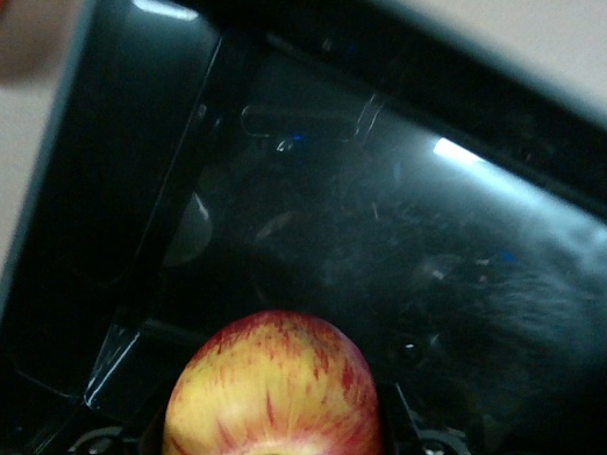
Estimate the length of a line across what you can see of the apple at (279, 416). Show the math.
Physical span ≈ 6.2 cm
Opposite edges: (165, 416), (379, 416)
Span in pixels = 379 − 165 = 214 px
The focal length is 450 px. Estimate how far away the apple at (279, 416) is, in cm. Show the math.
Distance = focal length × physical span ÷ span in pixels = 450 × 6.2 ÷ 214 = 13.0 cm
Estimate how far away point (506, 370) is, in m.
0.243
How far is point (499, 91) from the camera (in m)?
0.127
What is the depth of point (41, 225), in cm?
12.9
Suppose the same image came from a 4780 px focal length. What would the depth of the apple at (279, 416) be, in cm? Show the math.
Distance = focal length × physical span ÷ span in pixels = 4780 × 6.2 ÷ 214 = 138.5 cm
